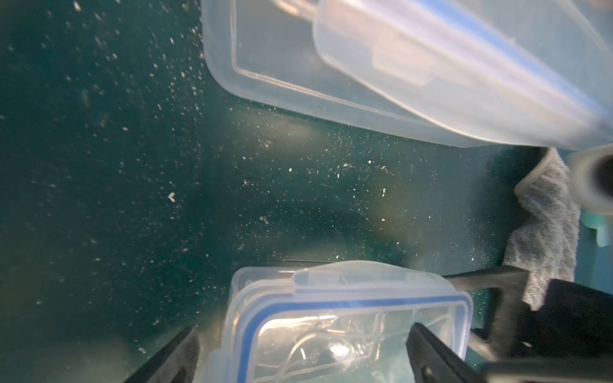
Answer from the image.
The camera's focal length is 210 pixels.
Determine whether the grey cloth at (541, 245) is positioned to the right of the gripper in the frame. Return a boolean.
true
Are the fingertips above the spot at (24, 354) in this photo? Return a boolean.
True.
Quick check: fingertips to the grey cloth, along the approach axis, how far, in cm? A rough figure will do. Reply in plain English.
The remaining forward travel before the fingers are even with the grey cloth is 12 cm.
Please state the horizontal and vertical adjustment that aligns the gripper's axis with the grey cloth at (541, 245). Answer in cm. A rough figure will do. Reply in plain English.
In the gripper's frame, pointing the fingers straight at the grey cloth at (541, 245) calls for a shift of 24 cm to the right and 4 cm down.
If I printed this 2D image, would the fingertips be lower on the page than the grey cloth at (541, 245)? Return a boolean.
True.
